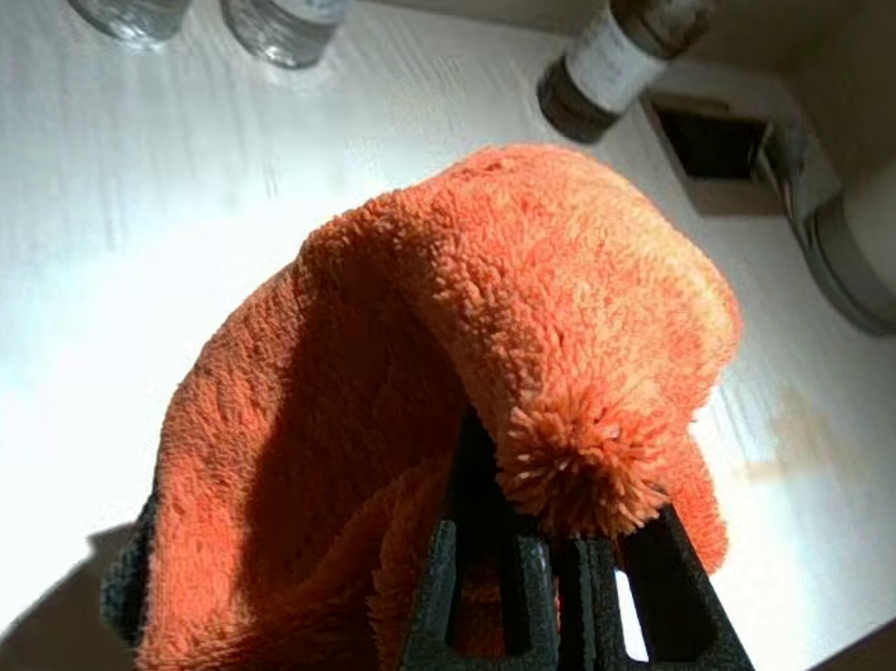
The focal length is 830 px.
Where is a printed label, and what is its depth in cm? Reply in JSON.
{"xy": [614, 67], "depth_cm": 56.8}
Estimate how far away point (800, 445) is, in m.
0.624
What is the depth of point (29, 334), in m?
0.364
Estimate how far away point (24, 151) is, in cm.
39.6
